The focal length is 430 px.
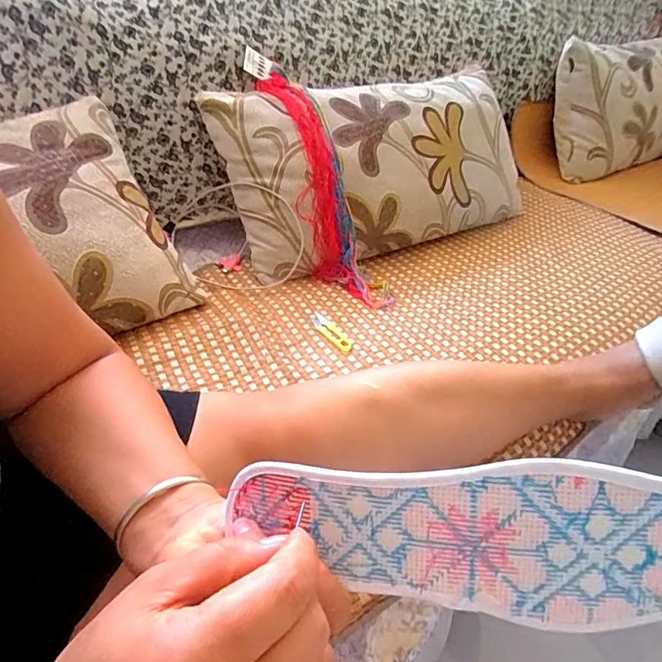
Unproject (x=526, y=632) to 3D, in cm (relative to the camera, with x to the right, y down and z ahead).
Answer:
(44.3, 68.1, 98.2)

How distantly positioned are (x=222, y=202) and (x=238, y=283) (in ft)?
0.648

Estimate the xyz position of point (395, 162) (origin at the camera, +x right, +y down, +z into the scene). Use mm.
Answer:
(119, -307, 792)

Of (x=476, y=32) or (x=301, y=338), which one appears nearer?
(x=301, y=338)

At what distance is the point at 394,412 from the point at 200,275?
1.492ft

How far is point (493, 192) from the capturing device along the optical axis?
2.893ft

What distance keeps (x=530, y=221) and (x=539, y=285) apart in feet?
0.948

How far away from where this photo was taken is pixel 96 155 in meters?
0.617

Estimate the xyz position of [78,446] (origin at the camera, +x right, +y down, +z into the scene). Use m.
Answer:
(-0.182, 0.083, 0.313)

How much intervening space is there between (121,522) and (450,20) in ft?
4.044

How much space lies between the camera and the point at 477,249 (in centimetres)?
85.6

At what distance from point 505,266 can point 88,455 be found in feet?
2.458

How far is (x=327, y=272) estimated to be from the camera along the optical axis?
2.436ft

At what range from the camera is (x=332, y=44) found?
34.91 inches

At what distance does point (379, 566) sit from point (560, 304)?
2.110ft

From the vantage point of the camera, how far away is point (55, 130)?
0.604 meters

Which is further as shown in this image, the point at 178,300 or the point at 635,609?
the point at 178,300

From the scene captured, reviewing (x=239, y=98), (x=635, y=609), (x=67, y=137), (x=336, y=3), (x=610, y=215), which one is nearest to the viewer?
(x=635, y=609)

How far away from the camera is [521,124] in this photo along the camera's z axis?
1.242m

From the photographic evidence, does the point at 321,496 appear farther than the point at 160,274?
No

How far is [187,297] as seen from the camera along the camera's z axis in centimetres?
65.8

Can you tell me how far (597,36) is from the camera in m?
1.359

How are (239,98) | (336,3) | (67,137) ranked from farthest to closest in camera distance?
(336,3)
(239,98)
(67,137)
